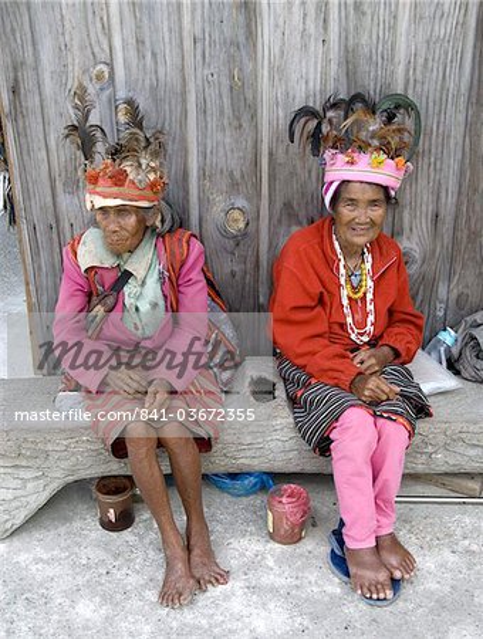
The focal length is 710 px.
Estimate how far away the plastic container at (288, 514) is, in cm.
269.7
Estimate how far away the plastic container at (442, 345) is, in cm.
329.9
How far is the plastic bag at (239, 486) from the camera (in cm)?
300.8
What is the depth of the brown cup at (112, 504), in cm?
279.3
